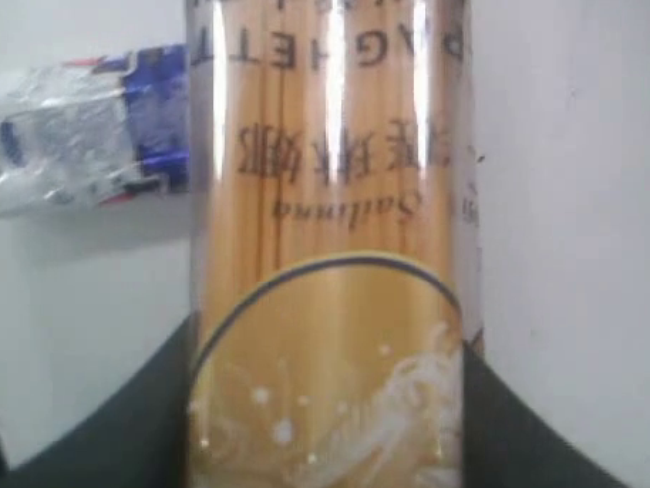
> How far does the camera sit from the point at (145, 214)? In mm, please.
Approx. 276 mm
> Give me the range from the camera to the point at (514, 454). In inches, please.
Approx. 3 in
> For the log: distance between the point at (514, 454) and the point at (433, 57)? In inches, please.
Approx. 2 in
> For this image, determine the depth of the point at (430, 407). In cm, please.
Approx. 8 cm
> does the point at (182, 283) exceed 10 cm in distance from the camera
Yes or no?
Yes
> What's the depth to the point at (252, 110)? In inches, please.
Approx. 4 in
